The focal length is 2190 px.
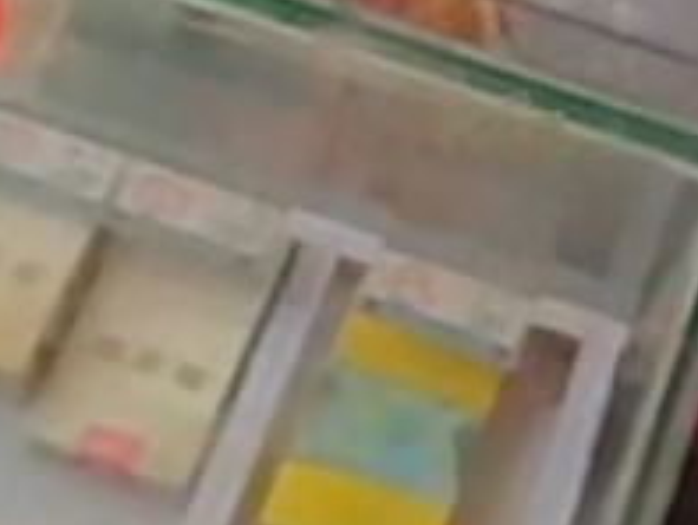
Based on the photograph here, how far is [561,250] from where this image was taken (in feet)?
2.363

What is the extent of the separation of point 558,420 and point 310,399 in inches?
3.21

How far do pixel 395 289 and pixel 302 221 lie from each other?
0.125 ft

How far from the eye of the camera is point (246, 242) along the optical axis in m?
0.723

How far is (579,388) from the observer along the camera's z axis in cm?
72.0

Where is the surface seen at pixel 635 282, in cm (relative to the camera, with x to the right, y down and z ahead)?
(9.6, 0.7, 72.7)

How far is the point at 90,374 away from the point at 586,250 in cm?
16.8

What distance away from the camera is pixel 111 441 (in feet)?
2.292

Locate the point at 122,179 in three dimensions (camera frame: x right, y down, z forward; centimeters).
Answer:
(-7.4, -2.7, 72.4)

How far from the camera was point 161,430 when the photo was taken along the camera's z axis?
0.702 m

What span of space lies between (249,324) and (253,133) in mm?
65

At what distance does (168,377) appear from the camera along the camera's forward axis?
27.92 inches

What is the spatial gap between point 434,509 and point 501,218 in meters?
0.099

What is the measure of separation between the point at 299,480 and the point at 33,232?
11.8cm

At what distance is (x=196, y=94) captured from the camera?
733 millimetres

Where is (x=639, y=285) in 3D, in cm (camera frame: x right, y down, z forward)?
(9.7, 0.8, 72.7)

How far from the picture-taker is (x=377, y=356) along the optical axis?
2.344 feet
